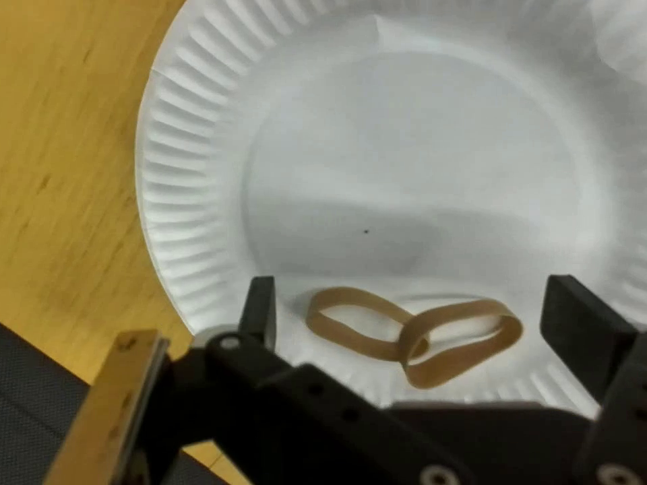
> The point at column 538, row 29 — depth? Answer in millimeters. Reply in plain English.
162 millimeters from the camera.
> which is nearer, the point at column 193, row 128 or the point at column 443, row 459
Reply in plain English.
Going with the point at column 443, row 459.
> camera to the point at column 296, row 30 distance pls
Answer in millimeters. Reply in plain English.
Maybe 179 millimeters.
